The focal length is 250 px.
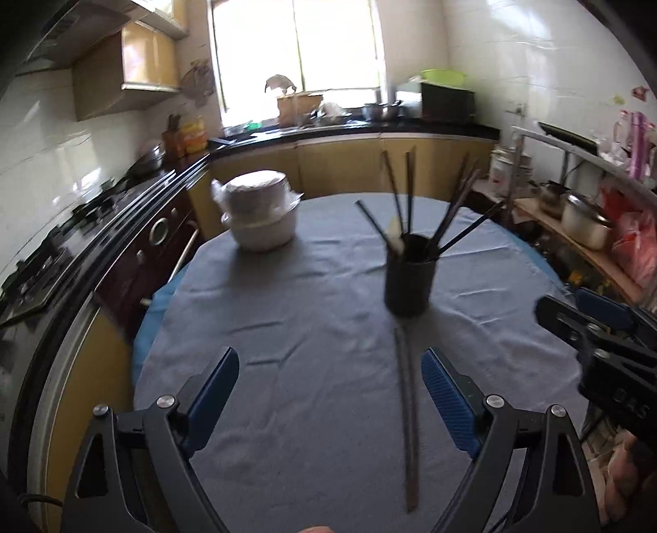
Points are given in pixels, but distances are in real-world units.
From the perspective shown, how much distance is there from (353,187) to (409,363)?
1122mm

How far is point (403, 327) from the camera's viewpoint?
35.5 cm

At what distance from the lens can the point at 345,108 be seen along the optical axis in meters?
1.485

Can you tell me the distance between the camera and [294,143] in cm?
106.4

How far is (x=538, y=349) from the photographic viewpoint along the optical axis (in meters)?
0.277

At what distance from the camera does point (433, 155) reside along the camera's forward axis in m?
1.191

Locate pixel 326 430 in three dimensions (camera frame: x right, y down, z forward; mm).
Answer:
(-2, 169, 251)

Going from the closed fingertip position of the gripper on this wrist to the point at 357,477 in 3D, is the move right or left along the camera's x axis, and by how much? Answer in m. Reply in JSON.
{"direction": "right", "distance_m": 0.031}

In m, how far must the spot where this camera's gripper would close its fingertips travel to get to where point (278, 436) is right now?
0.195

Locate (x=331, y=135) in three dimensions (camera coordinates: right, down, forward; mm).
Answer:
(17, -705, 1073)

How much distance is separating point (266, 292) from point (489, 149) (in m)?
1.592

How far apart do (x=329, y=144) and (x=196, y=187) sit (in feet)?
2.137

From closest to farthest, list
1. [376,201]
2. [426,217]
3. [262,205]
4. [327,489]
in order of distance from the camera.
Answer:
[327,489], [262,205], [426,217], [376,201]

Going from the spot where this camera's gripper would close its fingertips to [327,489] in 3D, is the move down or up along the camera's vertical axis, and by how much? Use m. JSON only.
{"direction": "down", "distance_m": 0.182}

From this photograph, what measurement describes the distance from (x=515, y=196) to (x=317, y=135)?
925mm

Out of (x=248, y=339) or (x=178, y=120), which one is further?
(x=178, y=120)

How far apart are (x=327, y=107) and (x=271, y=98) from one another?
51.2cm

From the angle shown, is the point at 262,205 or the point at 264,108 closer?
the point at 262,205

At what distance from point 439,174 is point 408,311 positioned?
4.065 ft

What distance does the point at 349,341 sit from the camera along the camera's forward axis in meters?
0.348

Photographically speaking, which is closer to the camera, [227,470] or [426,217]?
[227,470]

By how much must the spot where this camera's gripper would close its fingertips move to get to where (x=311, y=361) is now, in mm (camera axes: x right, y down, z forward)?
(-23, 73, 196)

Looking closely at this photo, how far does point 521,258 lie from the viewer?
0.443 meters

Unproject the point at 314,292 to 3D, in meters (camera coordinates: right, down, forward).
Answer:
(-0.023, 0.019, 0.432)

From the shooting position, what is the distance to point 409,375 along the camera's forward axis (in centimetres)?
29.4

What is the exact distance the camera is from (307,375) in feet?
1.022

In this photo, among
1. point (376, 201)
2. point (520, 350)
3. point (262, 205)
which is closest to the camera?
point (520, 350)
